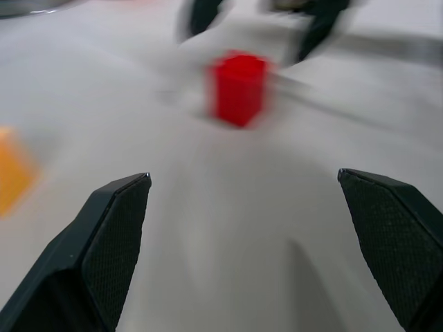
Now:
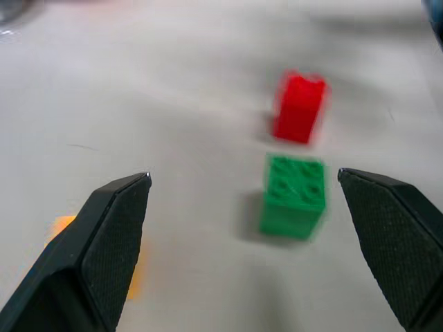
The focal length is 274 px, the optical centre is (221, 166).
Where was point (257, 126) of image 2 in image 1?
[199, 112]
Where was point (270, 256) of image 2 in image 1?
hidden
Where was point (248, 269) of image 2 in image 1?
hidden
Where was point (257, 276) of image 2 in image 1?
hidden
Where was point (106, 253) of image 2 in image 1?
on the gripper
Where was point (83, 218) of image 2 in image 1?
on the gripper
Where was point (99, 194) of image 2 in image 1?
on the gripper
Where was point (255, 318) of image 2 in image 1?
hidden
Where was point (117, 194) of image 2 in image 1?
on the gripper
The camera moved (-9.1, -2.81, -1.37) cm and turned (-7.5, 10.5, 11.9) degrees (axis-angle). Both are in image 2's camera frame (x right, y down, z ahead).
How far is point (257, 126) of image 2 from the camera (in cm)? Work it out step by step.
Match in image 1: (199, 112)
Lens distortion: small
Corrected for the turn = (199, 112) rotated by (7.5, -10.5, -11.9) degrees = (130, 83)
Shift in x = 130 - 257 = -127 px
Pixels from centre = 130 - 221 = -91 px
Depth = (focal length · move right - pixels from centre · move ahead) / shift = (274 · (-9.1) - (-91) · (-1.37)) / (-127) = (-2493.4 - 124.67) / (-127) = -2618.07 / (-127) = 20.6 cm
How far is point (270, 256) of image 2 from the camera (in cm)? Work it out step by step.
Match in image 1: hidden, so can't triangulate
Depth ≈ 14.6 cm
